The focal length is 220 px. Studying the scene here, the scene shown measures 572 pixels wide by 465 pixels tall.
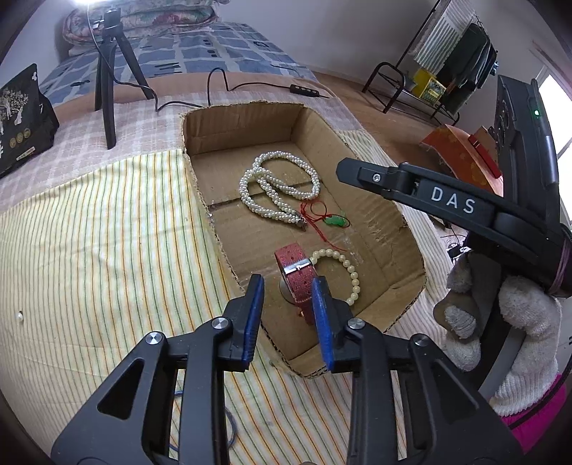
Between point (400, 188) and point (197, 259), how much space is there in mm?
170

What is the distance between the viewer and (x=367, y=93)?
1624mm

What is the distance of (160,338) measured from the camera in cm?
6.6

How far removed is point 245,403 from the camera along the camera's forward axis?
0.446 ft

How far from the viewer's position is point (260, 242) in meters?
0.211

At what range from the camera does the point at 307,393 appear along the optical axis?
0.154 m

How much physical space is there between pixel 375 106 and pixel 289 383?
6.121 feet

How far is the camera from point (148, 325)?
0.143m

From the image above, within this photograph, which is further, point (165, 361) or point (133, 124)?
point (133, 124)

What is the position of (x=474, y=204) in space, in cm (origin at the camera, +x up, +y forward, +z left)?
(0.9, 6.4, -7.5)

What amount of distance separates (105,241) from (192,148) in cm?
14.3

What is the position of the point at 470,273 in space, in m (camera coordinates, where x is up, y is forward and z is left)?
(-0.030, 0.101, -0.116)

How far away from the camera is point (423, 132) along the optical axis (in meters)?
1.645

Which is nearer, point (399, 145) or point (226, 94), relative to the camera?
point (226, 94)

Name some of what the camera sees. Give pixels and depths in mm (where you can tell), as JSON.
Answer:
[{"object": "cream bead bracelet", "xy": [347, 272]}, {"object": "white pearl necklace", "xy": [289, 191]}, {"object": "black bag", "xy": [21, 122]}, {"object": "green jade pendant", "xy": [335, 221], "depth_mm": 250}, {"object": "open cardboard box", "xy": [247, 122], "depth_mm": 243}, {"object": "small white bead", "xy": [20, 315]}]

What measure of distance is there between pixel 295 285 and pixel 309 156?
0.659ft

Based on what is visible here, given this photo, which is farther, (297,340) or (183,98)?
(183,98)

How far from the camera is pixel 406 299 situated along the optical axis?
17.0cm
